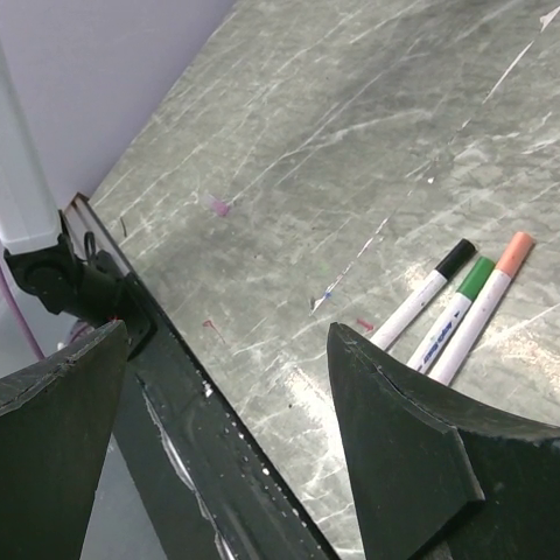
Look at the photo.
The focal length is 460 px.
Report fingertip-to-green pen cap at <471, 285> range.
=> roughly 228 mm
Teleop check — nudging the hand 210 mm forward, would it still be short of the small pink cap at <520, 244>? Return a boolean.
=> false
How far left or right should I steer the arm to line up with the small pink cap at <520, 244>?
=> right: 189 mm
